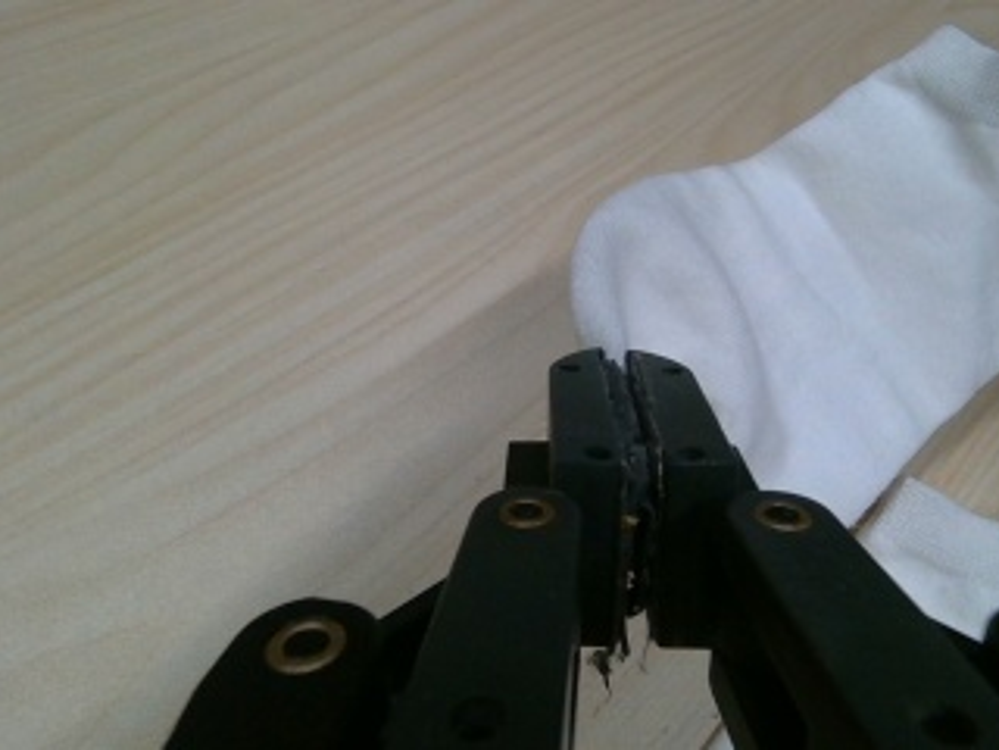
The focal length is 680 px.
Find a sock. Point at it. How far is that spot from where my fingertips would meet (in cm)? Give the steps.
Where the fingertips would meet: at (620, 414), depth ≈ 11.2 cm
Sock: at (847, 270), depth ≈ 16.5 cm
Forward = object depth − fingertip depth = 16.5 − 11.2 = 5.3 cm
Right of the fingertips ≈ 6.1 cm
Down from the fingertips ≈ -3.2 cm
Straight-line distance = √(forward² + right² + down²) = √(5.3² + 6.1² + (-3.2)²) = 8.7 cm
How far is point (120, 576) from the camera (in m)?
0.130
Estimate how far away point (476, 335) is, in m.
0.172
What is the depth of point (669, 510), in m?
0.077
